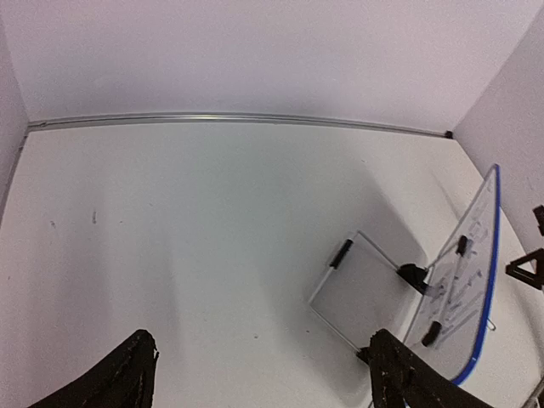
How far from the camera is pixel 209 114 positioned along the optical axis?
55.2 cm

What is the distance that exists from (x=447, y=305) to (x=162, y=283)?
1.064 ft

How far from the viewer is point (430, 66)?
578 mm

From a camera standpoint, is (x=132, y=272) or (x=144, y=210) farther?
(x=144, y=210)

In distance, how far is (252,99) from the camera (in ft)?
1.846

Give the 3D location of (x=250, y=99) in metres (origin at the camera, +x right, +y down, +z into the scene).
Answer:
(-0.029, -0.200, 0.561)

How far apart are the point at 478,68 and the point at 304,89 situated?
537mm

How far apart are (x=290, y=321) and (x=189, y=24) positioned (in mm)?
465

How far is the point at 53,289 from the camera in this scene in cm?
28.0

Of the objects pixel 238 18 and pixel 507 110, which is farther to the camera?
pixel 507 110

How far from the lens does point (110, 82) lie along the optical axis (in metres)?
0.438

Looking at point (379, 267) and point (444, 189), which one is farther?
point (444, 189)

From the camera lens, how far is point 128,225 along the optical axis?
1.183 ft

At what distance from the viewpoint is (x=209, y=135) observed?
19.66 inches

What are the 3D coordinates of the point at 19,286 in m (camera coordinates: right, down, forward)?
(-0.310, 0.111, 0.264)

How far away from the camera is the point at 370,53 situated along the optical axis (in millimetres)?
524

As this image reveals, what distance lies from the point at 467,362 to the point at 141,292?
0.331 meters

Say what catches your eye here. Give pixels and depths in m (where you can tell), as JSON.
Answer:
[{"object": "wire stand", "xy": [365, 289]}, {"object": "metal strip", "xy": [230, 119], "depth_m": 0.562}]
